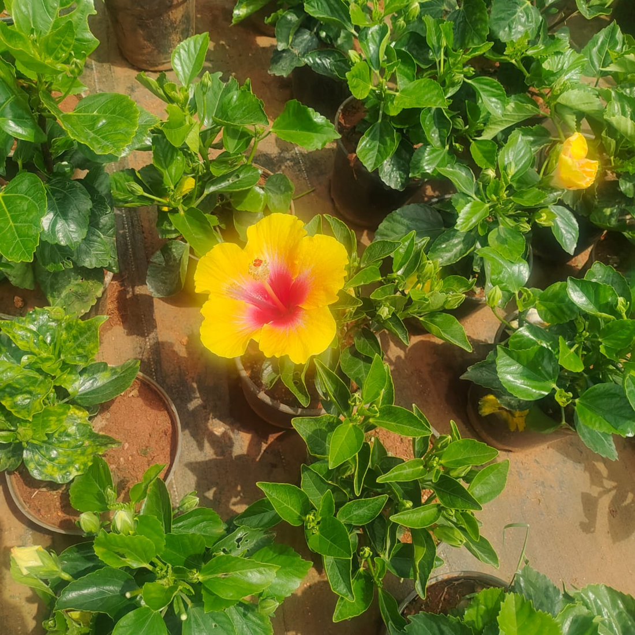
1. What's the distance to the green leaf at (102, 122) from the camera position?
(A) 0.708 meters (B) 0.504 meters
A
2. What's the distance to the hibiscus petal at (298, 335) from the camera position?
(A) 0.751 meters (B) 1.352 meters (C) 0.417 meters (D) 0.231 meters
A
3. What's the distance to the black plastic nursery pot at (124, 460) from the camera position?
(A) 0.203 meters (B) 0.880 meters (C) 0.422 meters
B
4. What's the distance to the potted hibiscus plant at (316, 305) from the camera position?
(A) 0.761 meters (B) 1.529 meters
A
